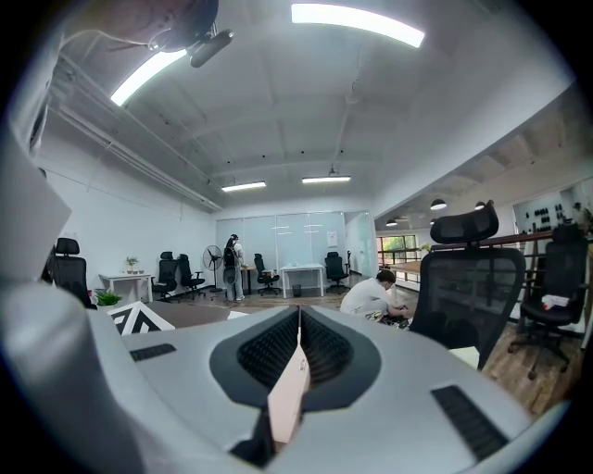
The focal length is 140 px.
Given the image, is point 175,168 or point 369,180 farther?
point 369,180

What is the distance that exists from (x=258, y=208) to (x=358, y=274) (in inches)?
177.43

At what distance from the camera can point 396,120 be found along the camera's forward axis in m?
2.15

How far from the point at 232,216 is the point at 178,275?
8.152 feet

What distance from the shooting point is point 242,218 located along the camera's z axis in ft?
14.64

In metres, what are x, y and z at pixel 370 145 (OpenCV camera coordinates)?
(1.867, -2.429, 3.076)

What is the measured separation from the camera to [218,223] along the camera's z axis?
452.0 cm

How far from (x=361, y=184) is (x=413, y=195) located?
2.15 m

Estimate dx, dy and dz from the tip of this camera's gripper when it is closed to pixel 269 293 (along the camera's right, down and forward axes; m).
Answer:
(-0.837, 1.500, 3.619)

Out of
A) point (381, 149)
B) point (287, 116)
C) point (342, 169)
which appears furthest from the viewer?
point (342, 169)

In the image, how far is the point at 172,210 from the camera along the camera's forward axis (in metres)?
2.98

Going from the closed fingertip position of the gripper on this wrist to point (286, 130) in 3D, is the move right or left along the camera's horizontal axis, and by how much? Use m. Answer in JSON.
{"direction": "left", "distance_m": 0.275}

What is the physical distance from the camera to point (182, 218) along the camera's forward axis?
3.32 metres

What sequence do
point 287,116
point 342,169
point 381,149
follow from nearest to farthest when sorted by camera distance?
point 287,116 < point 381,149 < point 342,169

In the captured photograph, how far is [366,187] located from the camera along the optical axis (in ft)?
14.27

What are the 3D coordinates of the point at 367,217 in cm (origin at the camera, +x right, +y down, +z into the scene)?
(226.0, -68.5, 436.0)

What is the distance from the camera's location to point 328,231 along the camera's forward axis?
4.25 meters

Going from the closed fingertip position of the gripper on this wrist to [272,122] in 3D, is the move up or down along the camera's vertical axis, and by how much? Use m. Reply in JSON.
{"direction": "up", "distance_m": 2.456}

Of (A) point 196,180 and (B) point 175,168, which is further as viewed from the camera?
(A) point 196,180

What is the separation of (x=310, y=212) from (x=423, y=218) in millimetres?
4760

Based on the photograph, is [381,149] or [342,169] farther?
[342,169]

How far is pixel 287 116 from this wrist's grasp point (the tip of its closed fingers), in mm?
3213

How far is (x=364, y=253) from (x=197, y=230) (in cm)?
559.5

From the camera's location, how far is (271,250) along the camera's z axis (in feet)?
14.06

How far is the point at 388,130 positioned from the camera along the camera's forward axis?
2.49 m

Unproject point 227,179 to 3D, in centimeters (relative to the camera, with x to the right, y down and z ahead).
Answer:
(-230.8, -188.5, 402.2)

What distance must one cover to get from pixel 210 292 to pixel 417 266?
4893 mm
